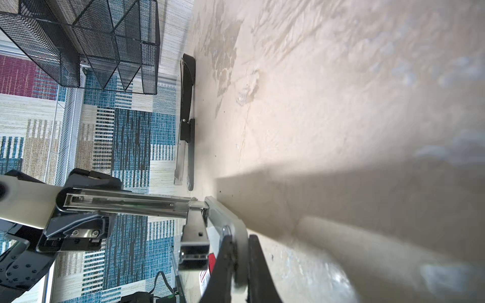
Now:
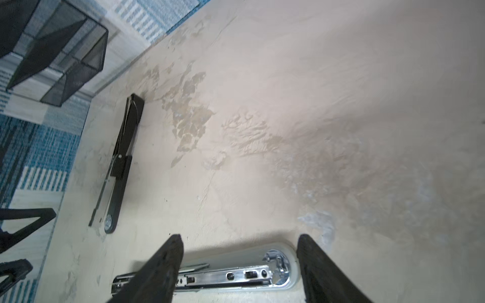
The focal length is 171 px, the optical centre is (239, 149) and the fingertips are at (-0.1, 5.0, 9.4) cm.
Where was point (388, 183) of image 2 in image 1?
out of view
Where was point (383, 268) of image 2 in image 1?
out of view
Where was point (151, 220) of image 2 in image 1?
[209, 179]
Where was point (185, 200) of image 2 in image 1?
[228, 151]
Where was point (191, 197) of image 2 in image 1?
[232, 147]
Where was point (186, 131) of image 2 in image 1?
[222, 68]
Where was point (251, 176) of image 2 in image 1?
[297, 89]
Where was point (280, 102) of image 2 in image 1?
out of view
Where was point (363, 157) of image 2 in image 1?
out of view
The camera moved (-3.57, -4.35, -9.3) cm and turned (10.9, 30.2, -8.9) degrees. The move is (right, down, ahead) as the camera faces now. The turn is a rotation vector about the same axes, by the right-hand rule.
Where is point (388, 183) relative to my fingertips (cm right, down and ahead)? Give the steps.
Match in image 1: out of view, so can't triangulate
Estimated depth ≈ 14.0 cm
Right of the camera ≈ 12.2 cm
Down from the camera ≈ 2.6 cm
From the fingertips = (right, down, depth) - fingertips = (12.2, 2.6, 14.0) - (-0.1, 5.0, 9.4) = (12.3, -2.4, 4.6) cm
Would the fingertips close on that exact spot? no
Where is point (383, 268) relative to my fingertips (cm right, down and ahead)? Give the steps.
Match in image 1: out of view, so can't triangulate
Estimated depth ≈ 13.0 cm
Right of the camera ≈ 11.0 cm
Down from the camera ≈ 8.5 cm
From the fingertips = (right, down, depth) - fingertips = (11.0, 8.5, 13.0) - (-0.1, 5.0, 9.4) = (11.1, 3.5, 3.6) cm
Would the fingertips close on that exact spot? no
